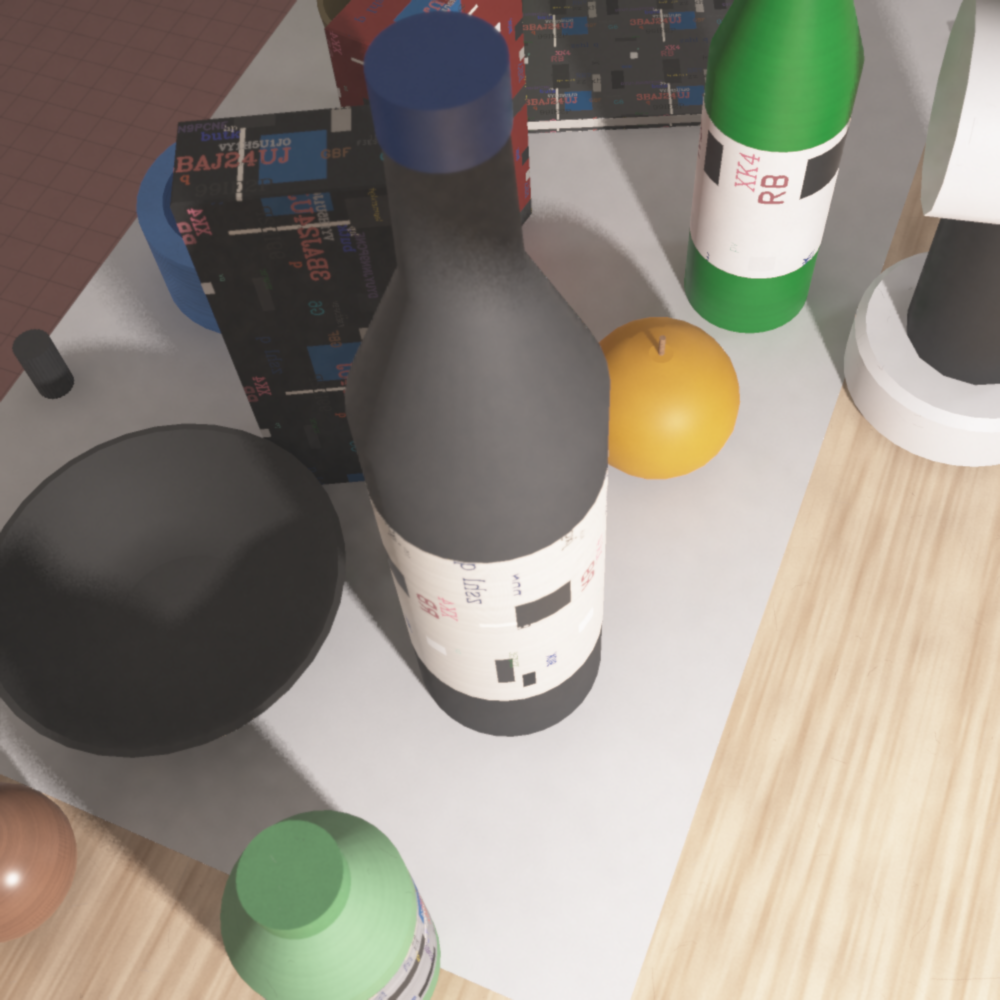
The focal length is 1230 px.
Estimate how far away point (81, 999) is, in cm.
45.2
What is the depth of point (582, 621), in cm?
43.1
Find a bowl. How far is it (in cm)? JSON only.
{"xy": [165, 589], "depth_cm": 53.1}
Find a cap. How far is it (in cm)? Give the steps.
Position in the image: (43, 363)
Endpoints: (24, 332), (62, 396)
Size in the image = sqrt((62 - 24)**2 + (396 - 332)**2) = 74 px
Real size ~ 3.5 cm
Depth = focal length * real size / size in the image = 1230 * 3.5 / 74 = 58.2 cm
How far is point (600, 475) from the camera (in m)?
0.365
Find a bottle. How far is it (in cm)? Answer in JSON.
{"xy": [478, 399], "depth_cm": 31.4}
